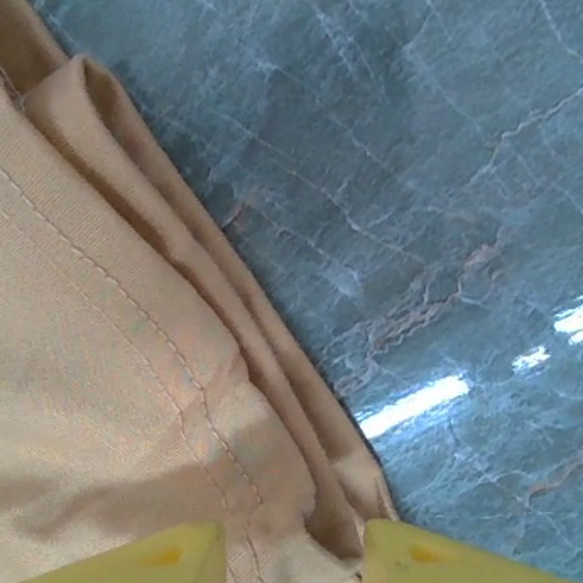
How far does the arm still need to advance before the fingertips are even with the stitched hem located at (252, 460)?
Looks like 2.9cm.
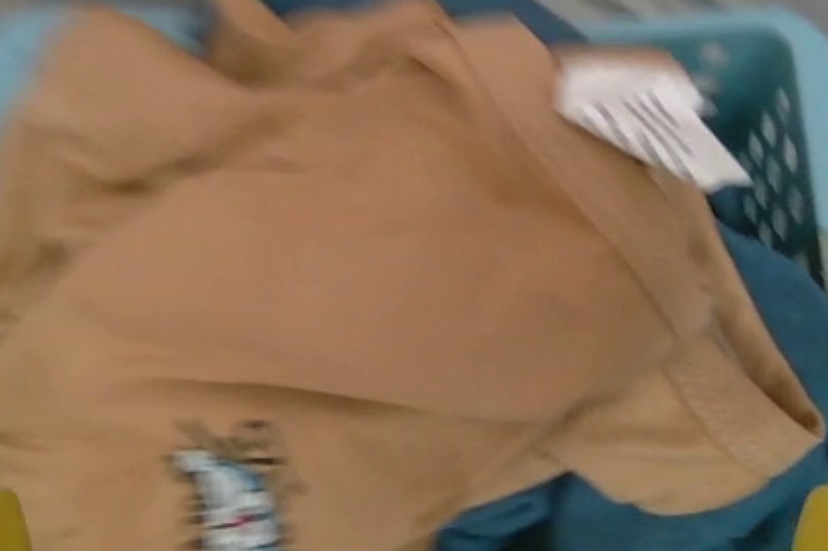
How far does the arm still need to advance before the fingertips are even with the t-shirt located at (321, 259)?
Looks like 8.0cm.
